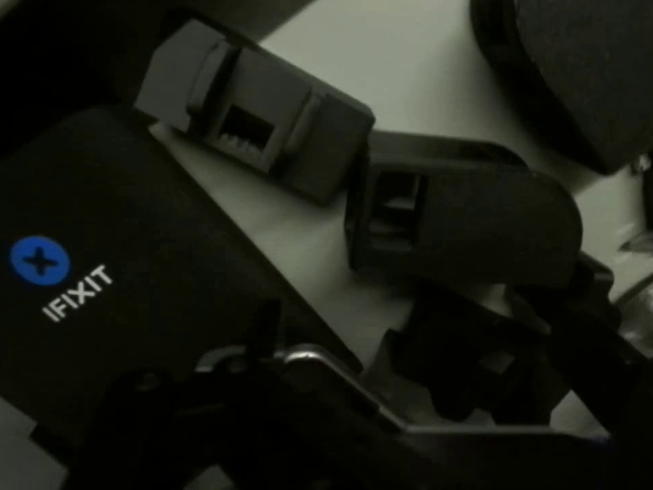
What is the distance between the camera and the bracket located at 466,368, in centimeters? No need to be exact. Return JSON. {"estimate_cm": 21}
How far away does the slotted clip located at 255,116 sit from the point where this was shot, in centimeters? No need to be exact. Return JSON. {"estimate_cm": 18}
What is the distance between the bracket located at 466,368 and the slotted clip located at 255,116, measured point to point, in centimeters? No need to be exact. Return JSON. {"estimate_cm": 14}
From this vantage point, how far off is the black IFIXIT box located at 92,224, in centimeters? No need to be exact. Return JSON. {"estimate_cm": 19}
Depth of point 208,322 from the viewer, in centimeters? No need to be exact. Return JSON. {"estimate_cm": 21}
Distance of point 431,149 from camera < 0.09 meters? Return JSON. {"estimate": false}
